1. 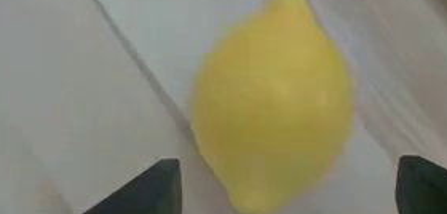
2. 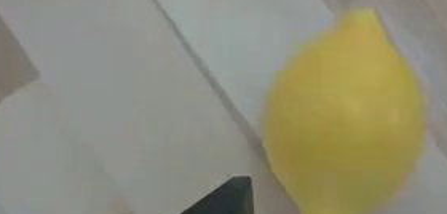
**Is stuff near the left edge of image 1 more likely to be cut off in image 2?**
no

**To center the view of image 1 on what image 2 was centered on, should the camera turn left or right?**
left

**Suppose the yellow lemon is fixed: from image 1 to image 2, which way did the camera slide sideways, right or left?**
left

